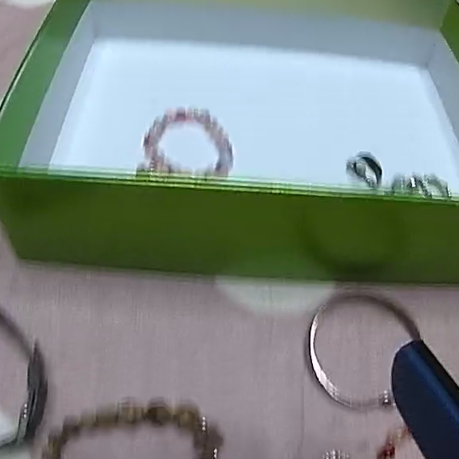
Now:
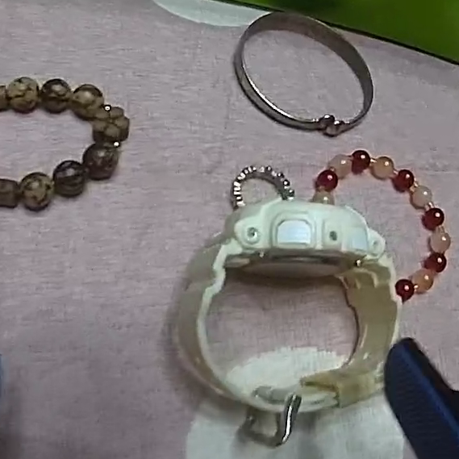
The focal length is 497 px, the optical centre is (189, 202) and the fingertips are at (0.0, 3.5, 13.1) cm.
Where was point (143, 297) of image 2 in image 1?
out of view
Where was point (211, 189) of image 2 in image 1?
out of view
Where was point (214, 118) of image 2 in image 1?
[292, 412]
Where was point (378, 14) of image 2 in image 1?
[428, 266]
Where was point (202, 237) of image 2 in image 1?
out of view
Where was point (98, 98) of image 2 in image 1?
[195, 418]
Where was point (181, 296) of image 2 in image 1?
out of view
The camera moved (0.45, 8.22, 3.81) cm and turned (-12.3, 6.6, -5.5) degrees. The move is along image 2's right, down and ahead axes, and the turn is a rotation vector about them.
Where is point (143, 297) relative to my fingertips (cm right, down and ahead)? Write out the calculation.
Same point in image 1: out of view, so can't triangulate
Estimated depth ≈ 15.0 cm
Right of the camera = (x − centre x) × depth ÷ focal length = (143 − 189) × 15.0 ÷ 497 = -1.4 cm
Down from the camera = (y − centre y) × depth ÷ focal length = (297 − 202) × 15.0 ÷ 497 = 2.9 cm
Offset = (right, down, depth) − fingertips = (-1.4, 2.9, 15.0) − (0.0, 3.5, 13.1) = (-1.4, -0.6, 1.9) cm
Between the fingers? no
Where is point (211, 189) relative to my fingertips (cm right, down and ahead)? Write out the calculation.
Same point in image 1: out of view, so can't triangulate
Estimated depth ≈ 17.1 cm
Right of the camera = (x − centre x) × depth ÷ focal length = (211 − 189) × 17.1 ÷ 497 = 0.8 cm
Down from the camera = (y − centre y) × depth ÷ focal length = (189 − 202) × 17.1 ÷ 497 = -0.4 cm
Offset = (right, down, depth) − fingertips = (0.8, -0.4, 17.1) − (0.0, 3.5, 13.1) = (0.8, -3.9, 4.0) cm
Between the fingers? no
